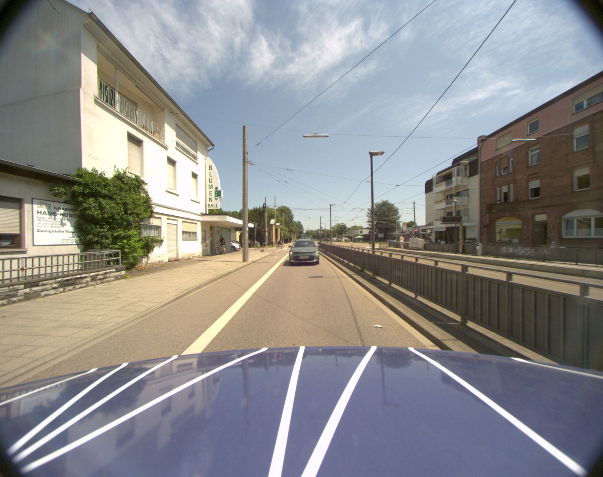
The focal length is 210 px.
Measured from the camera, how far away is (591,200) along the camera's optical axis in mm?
17164

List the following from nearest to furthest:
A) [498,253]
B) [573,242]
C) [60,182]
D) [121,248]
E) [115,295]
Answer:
[115,295] → [60,182] → [121,248] → [498,253] → [573,242]

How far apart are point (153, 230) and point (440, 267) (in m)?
17.1

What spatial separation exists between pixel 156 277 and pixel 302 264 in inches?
271

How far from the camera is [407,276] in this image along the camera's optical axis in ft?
16.9

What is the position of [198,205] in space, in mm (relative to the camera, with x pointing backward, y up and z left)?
(-17142, 2836, 8436)

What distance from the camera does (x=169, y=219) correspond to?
1341 cm

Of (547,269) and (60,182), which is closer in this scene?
(60,182)

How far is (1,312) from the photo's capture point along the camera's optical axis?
4549 millimetres

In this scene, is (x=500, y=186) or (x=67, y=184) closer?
(x=67, y=184)

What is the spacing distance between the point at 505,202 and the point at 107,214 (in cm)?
3933

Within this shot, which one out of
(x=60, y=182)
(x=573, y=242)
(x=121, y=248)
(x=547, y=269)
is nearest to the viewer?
(x=60, y=182)

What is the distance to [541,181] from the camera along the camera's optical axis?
20.8m

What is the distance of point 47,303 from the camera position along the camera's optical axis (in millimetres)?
5358

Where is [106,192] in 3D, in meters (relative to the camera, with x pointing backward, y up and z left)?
(-8.38, 1.92, 7.77)

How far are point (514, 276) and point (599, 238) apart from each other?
15.4m

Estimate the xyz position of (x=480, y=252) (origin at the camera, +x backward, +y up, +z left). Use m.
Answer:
(-15.76, -0.89, -13.21)

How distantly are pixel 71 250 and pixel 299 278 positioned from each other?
8.50m

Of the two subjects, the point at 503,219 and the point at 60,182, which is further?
the point at 503,219

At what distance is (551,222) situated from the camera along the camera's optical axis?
789 inches

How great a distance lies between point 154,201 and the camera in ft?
39.5

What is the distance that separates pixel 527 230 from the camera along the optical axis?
22.1 m

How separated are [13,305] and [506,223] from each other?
35.1 metres
